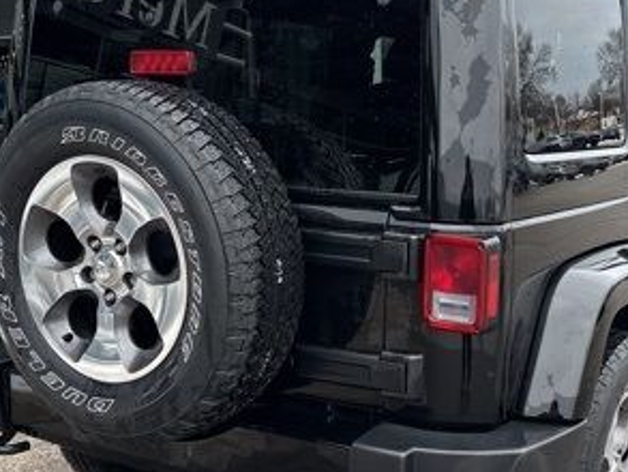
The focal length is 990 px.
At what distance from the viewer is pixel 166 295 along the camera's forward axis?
7.64ft

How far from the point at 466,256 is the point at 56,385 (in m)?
1.06

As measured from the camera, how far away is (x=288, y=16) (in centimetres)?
251

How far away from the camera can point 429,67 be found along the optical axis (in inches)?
90.5

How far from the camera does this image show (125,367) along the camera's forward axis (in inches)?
94.8

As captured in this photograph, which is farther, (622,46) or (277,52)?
(622,46)

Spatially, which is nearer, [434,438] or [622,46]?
[434,438]

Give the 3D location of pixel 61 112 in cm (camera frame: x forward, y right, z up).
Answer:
(242, -59, 29)

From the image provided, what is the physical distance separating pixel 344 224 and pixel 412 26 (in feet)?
1.63

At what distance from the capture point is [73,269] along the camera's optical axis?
2.51 meters

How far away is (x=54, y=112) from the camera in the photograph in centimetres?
243

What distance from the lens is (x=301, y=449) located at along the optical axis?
2.42 m

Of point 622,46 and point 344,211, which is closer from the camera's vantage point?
point 344,211

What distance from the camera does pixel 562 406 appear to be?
7.73ft

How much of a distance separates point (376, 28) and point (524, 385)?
0.93 metres

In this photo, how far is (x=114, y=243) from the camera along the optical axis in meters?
2.42

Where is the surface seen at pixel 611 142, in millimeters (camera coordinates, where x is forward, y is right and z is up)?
(2905, 891, 280)

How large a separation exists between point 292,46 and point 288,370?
0.81m

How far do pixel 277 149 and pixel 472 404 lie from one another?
2.66ft

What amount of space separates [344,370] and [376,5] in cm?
88

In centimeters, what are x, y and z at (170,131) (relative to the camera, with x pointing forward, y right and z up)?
(226, -32, 23)
